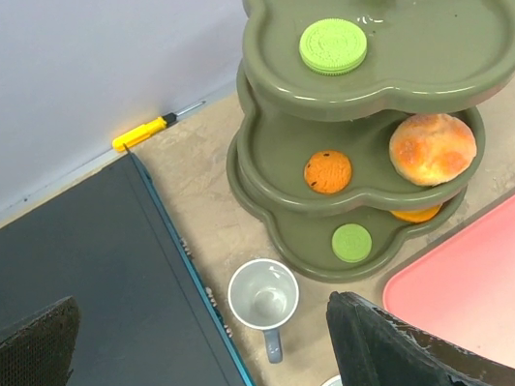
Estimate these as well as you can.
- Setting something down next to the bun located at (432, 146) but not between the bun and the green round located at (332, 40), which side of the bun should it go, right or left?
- right
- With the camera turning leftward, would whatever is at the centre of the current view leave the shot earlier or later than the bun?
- later
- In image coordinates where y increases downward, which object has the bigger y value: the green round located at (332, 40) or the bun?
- the bun
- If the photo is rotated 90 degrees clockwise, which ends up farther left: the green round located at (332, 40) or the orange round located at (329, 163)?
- the orange round
